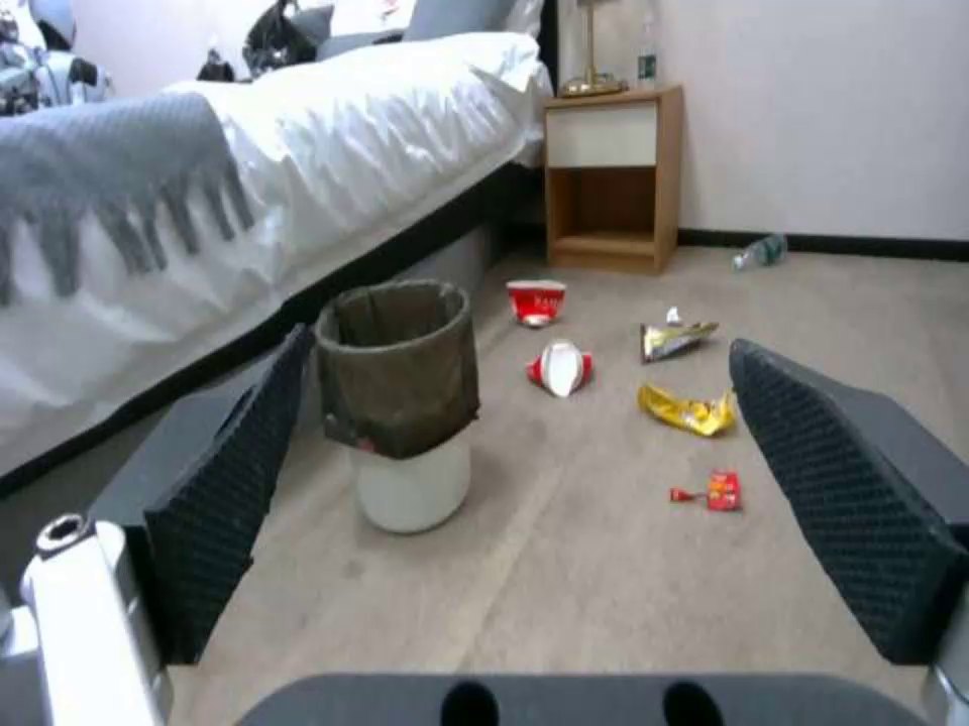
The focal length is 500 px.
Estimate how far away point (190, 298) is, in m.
0.761
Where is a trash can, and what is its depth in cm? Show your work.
Position in the image: (415, 432)
Edge pixels: (322, 415), (478, 399)
Span in pixels = √((478 - 322)² + (415 - 399)²) = 157 px
Actual span ≈ 24.2 cm
Distance = focal length × actual span / span in pixels = 500 × 24.2 / 157 = 77.1 cm
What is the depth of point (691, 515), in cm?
76.6
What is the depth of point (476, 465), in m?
0.924
